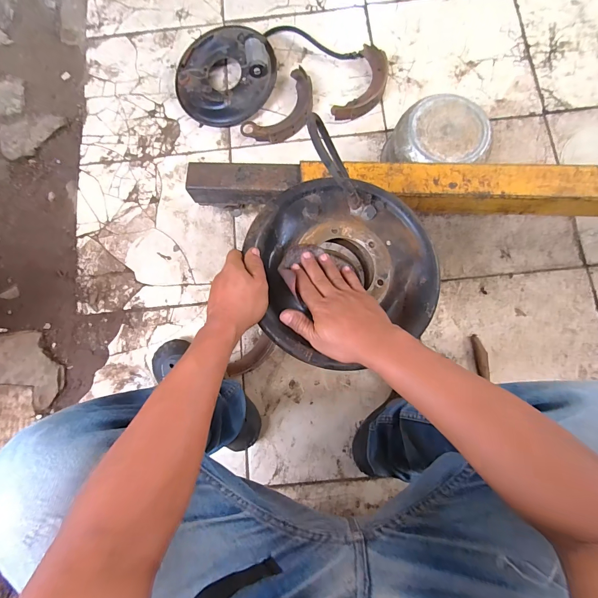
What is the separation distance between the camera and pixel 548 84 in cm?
80.9

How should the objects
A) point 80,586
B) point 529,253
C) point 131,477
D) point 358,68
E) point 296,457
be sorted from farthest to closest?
point 358,68 → point 529,253 → point 296,457 → point 131,477 → point 80,586

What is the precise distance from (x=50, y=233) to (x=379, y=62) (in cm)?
93.8

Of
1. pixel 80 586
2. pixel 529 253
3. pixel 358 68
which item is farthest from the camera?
pixel 358 68

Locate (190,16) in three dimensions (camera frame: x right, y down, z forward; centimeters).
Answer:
(-30.2, -78.6, 89.9)

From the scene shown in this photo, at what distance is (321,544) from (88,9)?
1.377 m

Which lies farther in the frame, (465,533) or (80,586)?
(465,533)

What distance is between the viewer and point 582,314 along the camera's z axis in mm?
715

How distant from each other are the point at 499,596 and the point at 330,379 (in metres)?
0.445

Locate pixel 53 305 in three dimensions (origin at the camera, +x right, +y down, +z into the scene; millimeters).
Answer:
(-595, 15, 783)

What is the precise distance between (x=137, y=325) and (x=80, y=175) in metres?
0.433

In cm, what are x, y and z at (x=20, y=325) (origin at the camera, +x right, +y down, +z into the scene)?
(-67.1, 6.4, 77.9)

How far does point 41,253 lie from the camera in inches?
32.03

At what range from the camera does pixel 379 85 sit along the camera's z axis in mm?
804

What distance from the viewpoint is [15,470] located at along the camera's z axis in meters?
0.262

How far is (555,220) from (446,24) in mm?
584

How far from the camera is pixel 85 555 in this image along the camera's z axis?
0.684 ft

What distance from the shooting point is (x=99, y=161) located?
0.849 metres

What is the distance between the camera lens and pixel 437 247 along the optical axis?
76.1 centimetres

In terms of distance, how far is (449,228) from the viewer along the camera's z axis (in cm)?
76.5

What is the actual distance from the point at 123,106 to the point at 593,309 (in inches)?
49.59

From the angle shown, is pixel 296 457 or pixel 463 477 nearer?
pixel 463 477

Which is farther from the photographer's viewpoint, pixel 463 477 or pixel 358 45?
pixel 358 45
